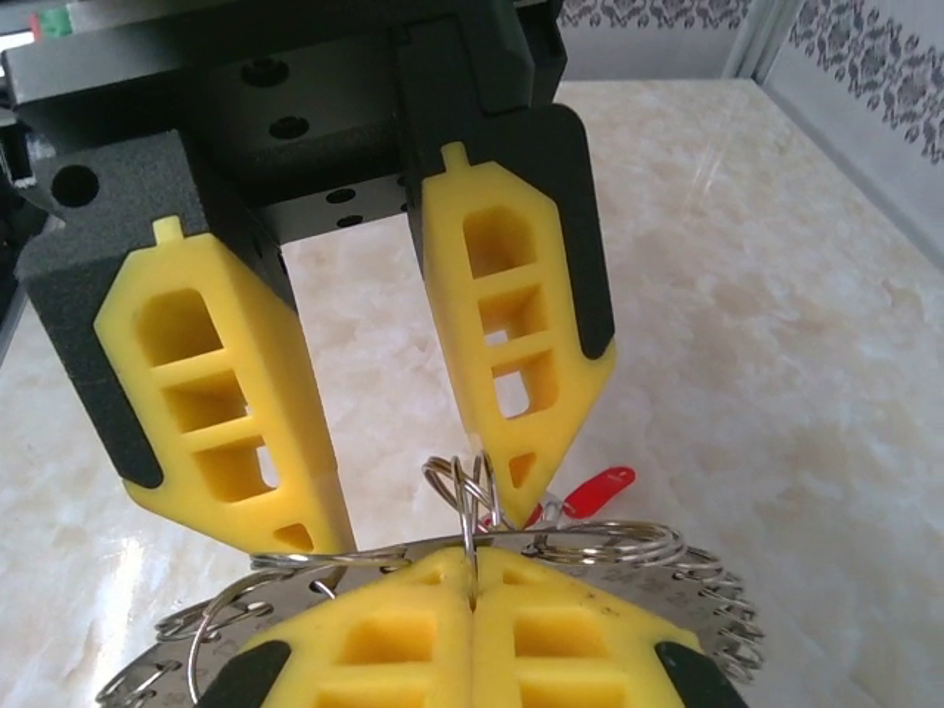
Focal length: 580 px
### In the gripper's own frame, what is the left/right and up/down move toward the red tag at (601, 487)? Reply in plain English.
To line the gripper up with the red tag at (601, 487) in its own frame, it should move 2.8 in right and 5.2 in down.

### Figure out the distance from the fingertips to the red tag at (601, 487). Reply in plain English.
The distance from the fingertips to the red tag at (601, 487) is 9.6 in.

